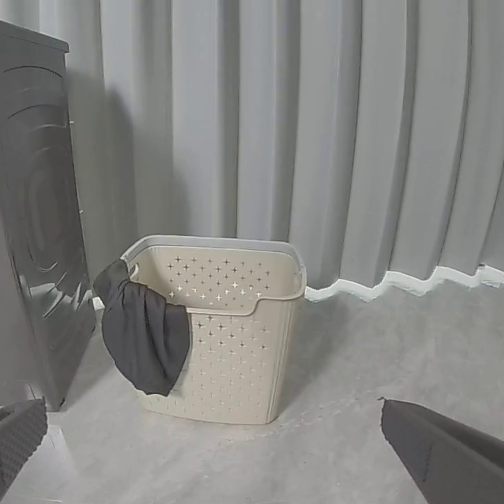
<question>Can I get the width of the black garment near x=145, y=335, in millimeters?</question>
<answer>199 millimeters</answer>
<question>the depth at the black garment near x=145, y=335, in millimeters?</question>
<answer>638 millimeters</answer>
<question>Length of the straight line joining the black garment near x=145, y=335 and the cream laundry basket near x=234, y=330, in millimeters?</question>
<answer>168 millimeters</answer>
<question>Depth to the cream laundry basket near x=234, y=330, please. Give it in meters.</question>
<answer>0.666 meters</answer>
